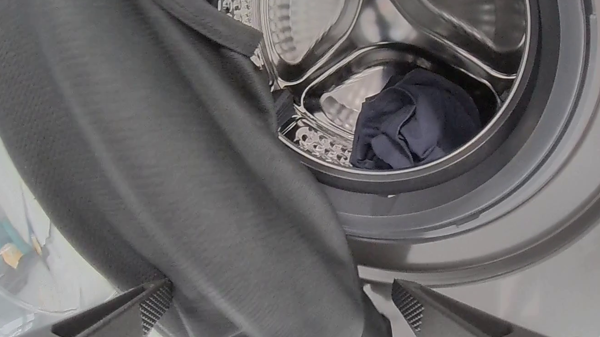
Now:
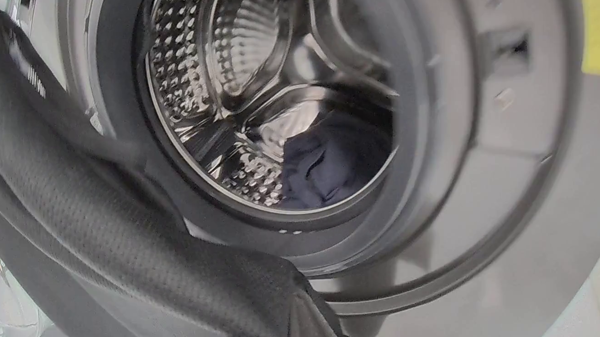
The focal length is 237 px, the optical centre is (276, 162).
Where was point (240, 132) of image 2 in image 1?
[299, 104]
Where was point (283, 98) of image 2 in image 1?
[349, 64]
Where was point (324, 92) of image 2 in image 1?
[396, 55]
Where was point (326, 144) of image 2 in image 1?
[417, 101]
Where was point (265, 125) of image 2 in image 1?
[327, 94]
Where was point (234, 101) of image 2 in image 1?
[293, 70]
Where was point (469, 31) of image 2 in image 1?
moved
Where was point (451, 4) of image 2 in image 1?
moved
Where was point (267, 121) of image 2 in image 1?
[330, 90]
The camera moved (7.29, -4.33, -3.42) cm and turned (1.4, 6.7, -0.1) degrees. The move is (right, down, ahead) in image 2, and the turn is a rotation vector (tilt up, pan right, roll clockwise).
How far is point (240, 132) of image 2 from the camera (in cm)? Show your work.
Match in image 1: (299, 104)
Lens distortion: small
Without the rotation = (299, 104) rotated by (-1.4, -6.7, 0.1) degrees = (271, 110)
Shift in x = 271 − 240 = 31 px
Pixels from centre = 271 − 276 = -5 px
Depth = (focal length × move right − pixels from centre × move ahead) ÷ shift = (237 × 7.29 − (-5) × (-3.42)) ÷ 31 = (1727.73 − 17.1) ÷ 31 = 1710.63 ÷ 31 = 55.2 cm
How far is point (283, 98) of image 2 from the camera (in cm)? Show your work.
Match in image 1: (349, 64)
Lens distortion: too large to triangulate
Depth ≈ 46.1 cm
